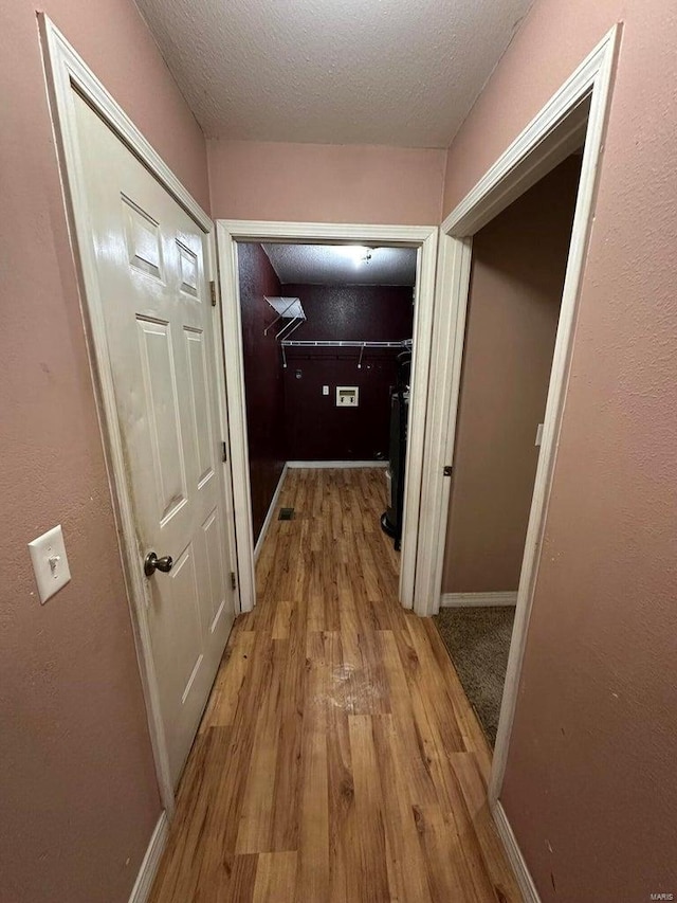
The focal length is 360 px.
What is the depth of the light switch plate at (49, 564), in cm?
65.6
